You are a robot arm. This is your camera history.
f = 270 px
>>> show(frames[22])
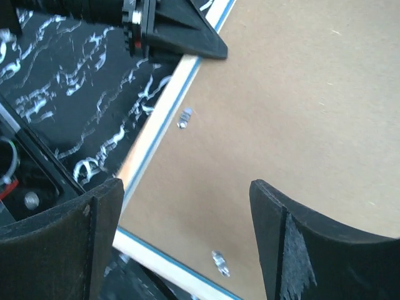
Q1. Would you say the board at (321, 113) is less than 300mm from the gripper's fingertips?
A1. Yes.

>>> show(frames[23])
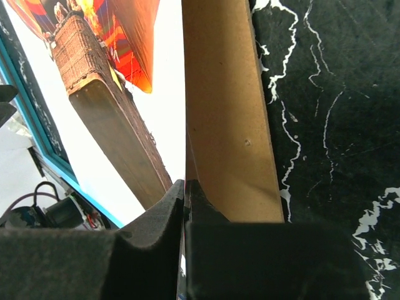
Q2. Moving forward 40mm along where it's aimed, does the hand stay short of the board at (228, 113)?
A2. No.

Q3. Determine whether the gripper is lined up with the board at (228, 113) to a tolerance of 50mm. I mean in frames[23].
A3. Yes.

